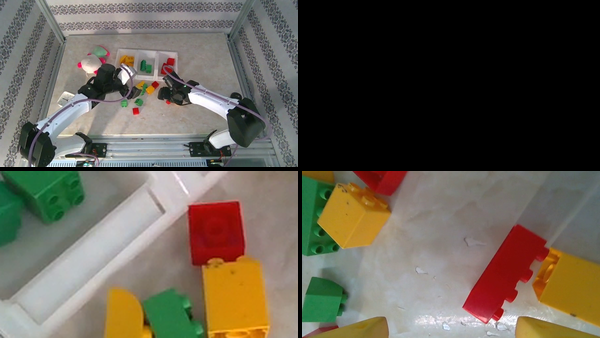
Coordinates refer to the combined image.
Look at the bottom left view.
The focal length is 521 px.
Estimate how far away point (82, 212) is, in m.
0.332
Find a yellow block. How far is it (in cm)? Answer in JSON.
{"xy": [236, 300], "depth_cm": 27.2}
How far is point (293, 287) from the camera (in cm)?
31.0
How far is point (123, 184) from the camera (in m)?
0.331
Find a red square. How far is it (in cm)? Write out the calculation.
Position in the image: (214, 232)
Endpoints: (188, 235), (243, 231)
Apparent size = √((243 - 188)² + (235 - 231)²) = 55 px
Actual size ≈ 3.2 cm
Distance = focal length × actual size / apparent size = 521 × 3.2 / 55 = 30.3 cm
